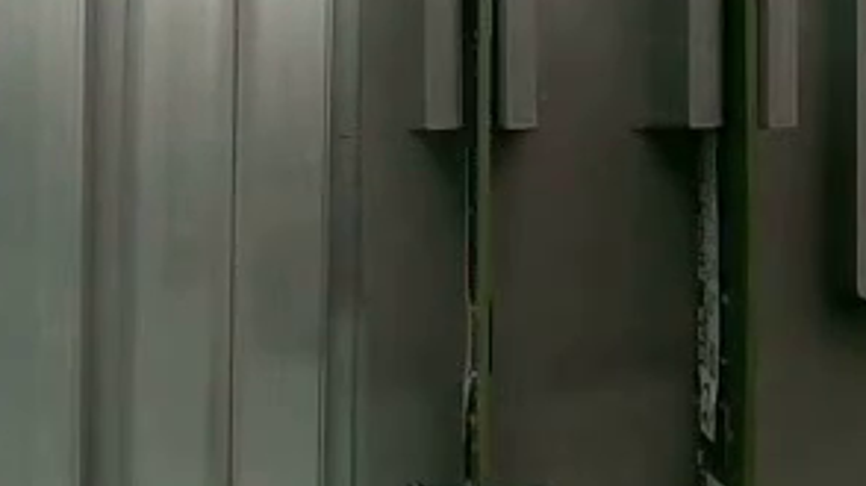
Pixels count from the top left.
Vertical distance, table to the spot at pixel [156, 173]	0.0 centimetres
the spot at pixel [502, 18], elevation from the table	3.0 centimetres
